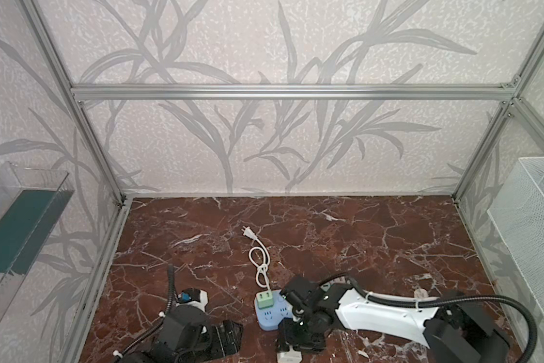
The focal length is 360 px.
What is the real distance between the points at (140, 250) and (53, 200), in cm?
40.1
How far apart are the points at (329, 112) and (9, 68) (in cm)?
78.4
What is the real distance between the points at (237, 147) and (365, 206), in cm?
47.6
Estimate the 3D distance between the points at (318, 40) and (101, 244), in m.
0.905
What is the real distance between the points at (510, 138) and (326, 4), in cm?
64.9
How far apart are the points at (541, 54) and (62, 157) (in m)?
1.264
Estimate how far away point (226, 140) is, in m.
1.123
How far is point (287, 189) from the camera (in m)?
1.269
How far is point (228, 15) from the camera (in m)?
0.844
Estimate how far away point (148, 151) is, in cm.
113.5
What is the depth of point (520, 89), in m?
0.949
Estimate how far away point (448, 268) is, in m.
1.061
